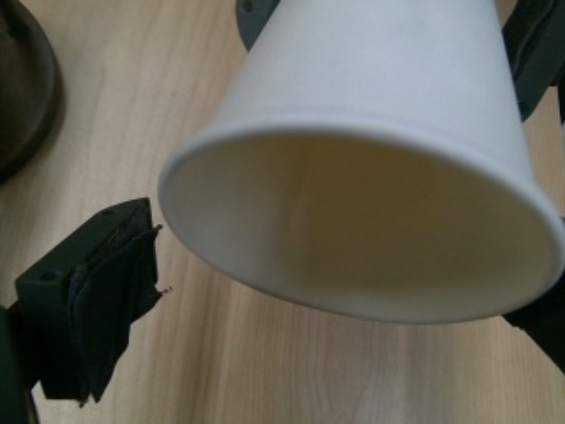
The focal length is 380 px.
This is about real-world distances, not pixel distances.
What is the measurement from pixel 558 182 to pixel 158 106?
222 millimetres

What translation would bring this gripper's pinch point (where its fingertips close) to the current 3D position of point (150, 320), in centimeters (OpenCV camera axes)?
(-6.2, 4.2, 4.3)

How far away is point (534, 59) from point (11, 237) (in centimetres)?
18.5

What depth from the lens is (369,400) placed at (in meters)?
0.164

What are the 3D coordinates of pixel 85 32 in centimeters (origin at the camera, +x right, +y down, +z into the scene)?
(-9.4, -8.5, 18.1)

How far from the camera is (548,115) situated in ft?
0.753

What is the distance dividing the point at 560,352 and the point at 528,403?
0.143 m

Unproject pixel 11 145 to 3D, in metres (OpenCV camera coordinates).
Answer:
(-0.108, -0.026, 0.151)

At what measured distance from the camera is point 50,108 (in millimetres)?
160

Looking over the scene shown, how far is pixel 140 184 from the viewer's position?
0.550 ft

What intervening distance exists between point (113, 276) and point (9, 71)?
0.454ft

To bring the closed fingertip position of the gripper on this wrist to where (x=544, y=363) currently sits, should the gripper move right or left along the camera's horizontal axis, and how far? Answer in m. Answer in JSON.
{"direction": "right", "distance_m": 0.119}

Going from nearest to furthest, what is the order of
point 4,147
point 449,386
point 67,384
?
point 67,384 → point 4,147 → point 449,386

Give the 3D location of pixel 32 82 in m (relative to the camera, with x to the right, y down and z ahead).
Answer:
(-0.105, -0.054, 0.159)

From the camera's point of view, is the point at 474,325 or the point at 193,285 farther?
the point at 474,325

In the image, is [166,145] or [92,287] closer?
[92,287]

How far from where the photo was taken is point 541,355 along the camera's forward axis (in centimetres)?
18.7

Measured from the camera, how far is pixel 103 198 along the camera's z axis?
163mm

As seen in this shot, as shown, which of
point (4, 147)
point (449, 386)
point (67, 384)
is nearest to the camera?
point (67, 384)

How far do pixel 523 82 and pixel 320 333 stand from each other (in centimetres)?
12.0

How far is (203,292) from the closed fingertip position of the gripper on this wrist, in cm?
7.3

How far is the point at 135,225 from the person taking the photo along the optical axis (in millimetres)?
80

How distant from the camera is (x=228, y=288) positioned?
0.538 feet

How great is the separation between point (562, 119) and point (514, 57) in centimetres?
20.6

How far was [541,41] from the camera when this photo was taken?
8.8cm

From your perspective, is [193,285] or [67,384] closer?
[67,384]

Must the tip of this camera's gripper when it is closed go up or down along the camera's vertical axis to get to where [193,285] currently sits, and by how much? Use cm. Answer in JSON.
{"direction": "down", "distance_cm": 2.9}
